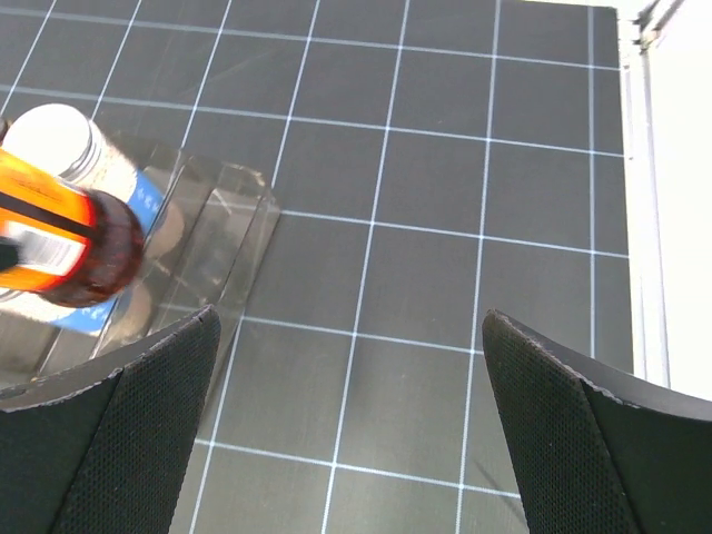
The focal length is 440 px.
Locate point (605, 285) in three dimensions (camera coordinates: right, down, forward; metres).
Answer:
(0.225, 0.017, 0.392)

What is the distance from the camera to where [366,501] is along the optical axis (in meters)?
0.344

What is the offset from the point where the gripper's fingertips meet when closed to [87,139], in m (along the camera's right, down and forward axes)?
(-0.173, -0.100, 0.131)

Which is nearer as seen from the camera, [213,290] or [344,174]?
[213,290]

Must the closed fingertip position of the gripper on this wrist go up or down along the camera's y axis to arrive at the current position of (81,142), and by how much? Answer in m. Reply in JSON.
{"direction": "up", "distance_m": 0.098}

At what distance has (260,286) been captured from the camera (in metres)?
0.402

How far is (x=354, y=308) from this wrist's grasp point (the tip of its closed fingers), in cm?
24.4

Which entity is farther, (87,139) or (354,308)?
(354,308)

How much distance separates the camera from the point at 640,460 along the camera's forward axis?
0.067m

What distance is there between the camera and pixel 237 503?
34.7 cm

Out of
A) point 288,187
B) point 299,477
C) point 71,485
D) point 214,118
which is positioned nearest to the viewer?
point 71,485

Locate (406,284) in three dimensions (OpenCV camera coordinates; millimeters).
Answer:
(45, 16, 398)

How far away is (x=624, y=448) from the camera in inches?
2.78

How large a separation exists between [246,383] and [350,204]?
0.627ft

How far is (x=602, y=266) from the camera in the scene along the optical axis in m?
0.397

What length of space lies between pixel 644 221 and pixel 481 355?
0.684 feet

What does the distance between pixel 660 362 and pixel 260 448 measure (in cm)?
34.7

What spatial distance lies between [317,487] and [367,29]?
472 mm

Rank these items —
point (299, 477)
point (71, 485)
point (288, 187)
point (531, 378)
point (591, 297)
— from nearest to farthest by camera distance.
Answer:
point (71, 485) < point (531, 378) < point (299, 477) < point (591, 297) < point (288, 187)

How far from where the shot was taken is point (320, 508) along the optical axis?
344 millimetres

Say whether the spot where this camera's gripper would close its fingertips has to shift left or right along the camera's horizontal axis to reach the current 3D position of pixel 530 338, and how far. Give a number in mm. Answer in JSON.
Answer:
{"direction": "right", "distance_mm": 48}

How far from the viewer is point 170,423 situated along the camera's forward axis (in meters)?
0.112

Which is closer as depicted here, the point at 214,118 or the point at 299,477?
the point at 299,477

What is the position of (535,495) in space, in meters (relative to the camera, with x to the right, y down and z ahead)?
(0.044, 0.056, 0.106)

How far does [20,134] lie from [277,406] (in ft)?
0.885

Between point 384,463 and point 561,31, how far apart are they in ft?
1.603

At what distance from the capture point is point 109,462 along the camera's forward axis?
0.085m
